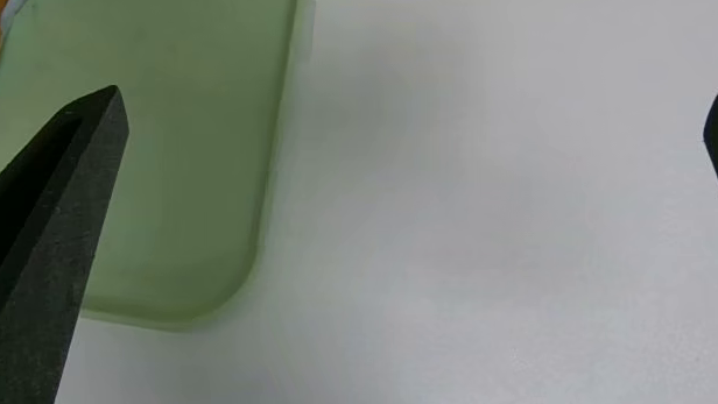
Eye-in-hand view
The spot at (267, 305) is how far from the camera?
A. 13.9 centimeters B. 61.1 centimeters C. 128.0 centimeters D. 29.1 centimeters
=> D. 29.1 centimeters
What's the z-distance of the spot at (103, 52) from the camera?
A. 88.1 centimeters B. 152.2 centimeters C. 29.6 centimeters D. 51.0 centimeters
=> C. 29.6 centimeters
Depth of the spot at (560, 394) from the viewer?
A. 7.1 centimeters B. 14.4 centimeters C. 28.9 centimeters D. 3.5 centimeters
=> C. 28.9 centimeters
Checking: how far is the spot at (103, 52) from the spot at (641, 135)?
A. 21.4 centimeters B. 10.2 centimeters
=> A. 21.4 centimeters
